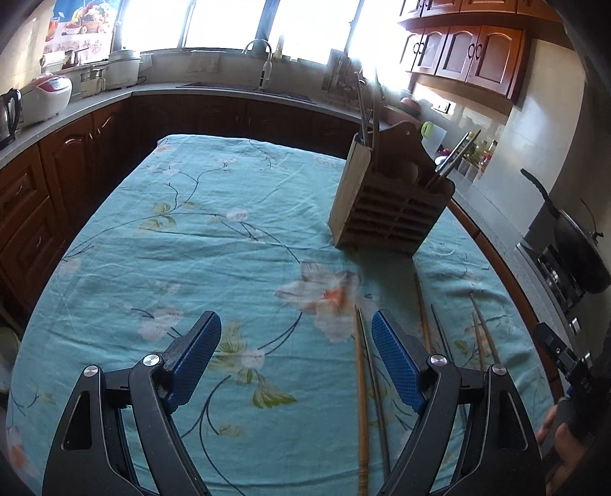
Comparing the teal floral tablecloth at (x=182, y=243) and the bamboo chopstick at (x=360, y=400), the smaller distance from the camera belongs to the bamboo chopstick.
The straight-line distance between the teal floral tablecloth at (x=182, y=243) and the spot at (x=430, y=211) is 32.2cm.
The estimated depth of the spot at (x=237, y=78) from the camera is 130.0cm.
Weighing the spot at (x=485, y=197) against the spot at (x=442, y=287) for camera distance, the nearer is the spot at (x=442, y=287).
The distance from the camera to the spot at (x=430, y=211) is 28.4cm.
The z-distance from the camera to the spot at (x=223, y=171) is 39.8cm.
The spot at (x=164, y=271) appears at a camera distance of 21.7cm.
